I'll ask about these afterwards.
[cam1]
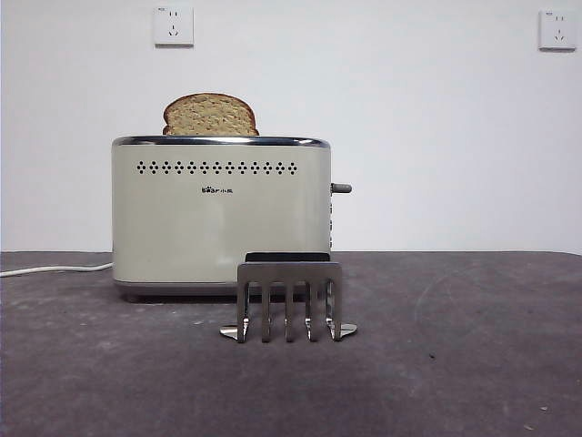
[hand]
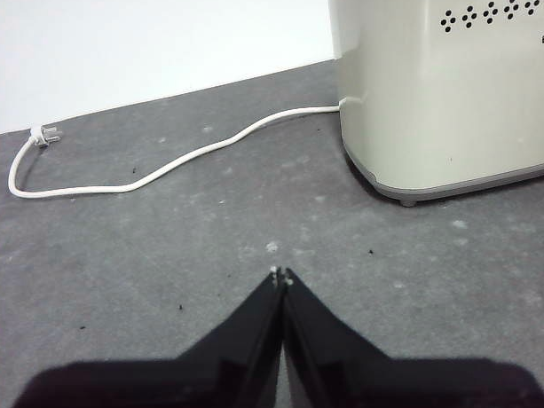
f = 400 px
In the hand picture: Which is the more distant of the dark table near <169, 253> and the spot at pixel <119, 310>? dark table near <169, 253>
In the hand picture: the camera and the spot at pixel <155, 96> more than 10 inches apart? Yes
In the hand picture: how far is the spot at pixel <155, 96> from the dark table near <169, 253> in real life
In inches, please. 18.2
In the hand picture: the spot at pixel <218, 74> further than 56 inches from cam No
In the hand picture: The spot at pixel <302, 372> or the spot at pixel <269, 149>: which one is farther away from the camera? spot at pixel <269, 149>
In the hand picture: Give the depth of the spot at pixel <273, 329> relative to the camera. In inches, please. 4.1
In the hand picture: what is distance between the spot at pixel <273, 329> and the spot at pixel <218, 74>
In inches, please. 27.1
